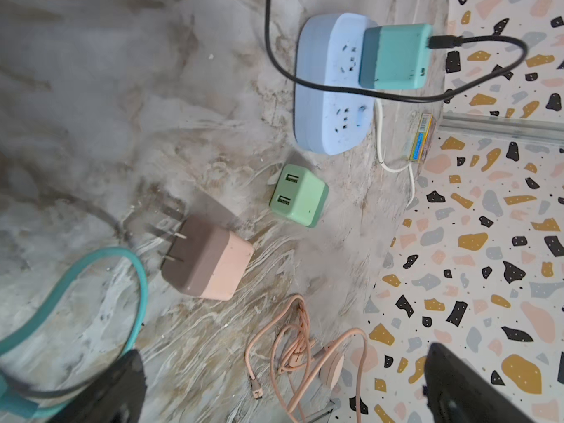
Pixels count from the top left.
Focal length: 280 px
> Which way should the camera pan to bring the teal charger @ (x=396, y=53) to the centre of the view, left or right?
right
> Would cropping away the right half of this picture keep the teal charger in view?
no
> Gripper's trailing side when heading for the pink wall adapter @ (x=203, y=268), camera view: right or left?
right
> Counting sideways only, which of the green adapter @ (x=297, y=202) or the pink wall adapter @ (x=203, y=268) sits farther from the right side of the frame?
the pink wall adapter
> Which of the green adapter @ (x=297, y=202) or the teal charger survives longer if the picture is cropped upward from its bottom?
the teal charger
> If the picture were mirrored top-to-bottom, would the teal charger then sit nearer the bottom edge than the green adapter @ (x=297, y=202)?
yes
